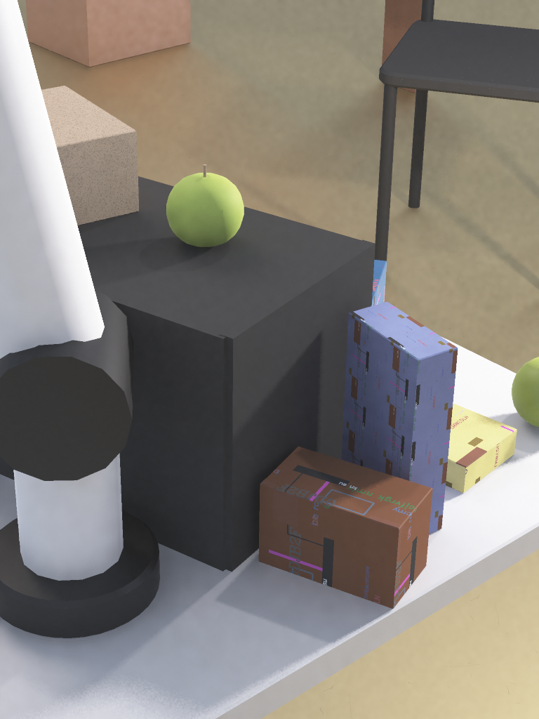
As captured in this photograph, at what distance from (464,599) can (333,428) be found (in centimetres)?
108.9

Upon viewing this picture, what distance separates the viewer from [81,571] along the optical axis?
3.582 ft

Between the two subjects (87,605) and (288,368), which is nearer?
(87,605)

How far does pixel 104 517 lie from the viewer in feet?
3.55

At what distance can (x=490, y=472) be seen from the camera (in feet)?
4.24

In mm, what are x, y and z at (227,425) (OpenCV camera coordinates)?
(-31, 50, 1100)

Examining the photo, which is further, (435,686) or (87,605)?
(435,686)

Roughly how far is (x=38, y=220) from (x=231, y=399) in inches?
8.46

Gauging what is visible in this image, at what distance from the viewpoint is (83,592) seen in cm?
108.3

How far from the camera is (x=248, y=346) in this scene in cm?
108.2

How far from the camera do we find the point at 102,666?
1.06 meters

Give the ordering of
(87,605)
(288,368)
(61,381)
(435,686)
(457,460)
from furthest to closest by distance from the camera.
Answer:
(435,686) > (457,460) > (288,368) > (87,605) > (61,381)

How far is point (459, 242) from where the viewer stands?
3.40 meters

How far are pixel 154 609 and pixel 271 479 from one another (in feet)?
0.44

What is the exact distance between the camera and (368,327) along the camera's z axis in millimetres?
1163

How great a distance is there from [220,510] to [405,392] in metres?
0.17

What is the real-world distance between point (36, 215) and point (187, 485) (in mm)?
284

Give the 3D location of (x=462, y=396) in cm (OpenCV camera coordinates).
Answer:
(18.5, 3.5, 140.8)

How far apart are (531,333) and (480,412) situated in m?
1.68

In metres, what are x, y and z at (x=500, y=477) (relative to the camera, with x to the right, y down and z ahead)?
(0.203, 0.103, 1.288)

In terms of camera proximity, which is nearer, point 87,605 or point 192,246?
point 87,605

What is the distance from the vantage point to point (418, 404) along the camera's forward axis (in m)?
1.14

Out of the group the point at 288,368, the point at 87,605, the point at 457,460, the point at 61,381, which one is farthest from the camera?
the point at 457,460
